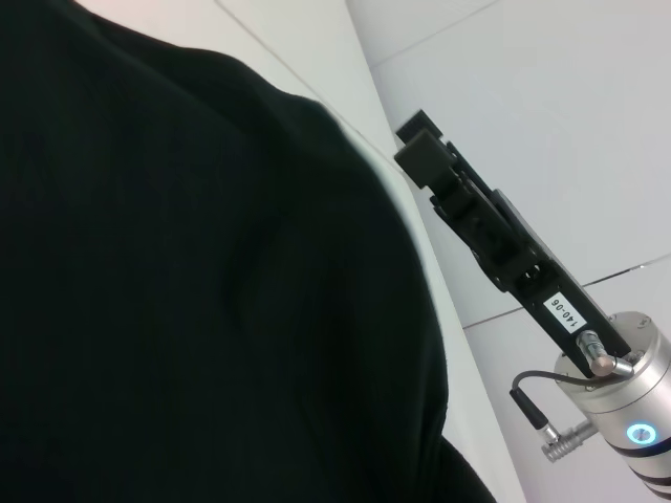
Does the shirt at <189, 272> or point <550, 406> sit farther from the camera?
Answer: point <550, 406>
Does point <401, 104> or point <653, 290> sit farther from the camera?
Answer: point <401, 104>
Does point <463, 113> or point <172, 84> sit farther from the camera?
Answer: point <463, 113>
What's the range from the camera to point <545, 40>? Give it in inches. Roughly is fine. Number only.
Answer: 29
